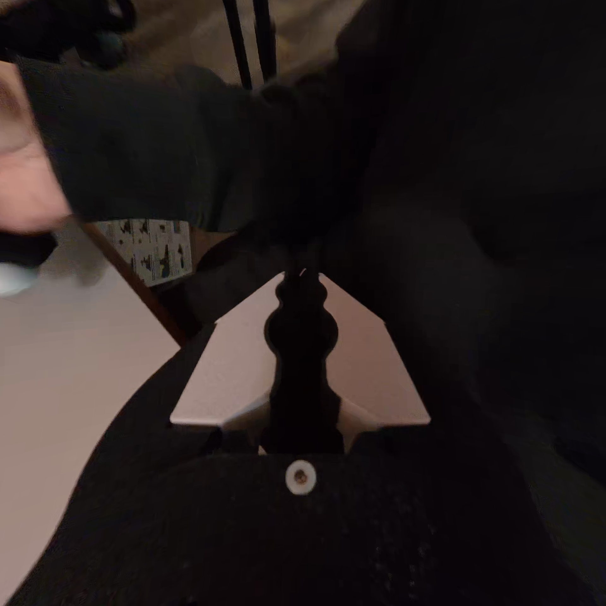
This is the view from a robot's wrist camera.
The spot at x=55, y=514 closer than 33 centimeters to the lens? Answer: Yes
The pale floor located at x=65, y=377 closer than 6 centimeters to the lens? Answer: No
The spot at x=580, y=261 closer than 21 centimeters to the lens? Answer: Yes
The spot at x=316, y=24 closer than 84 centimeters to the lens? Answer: No
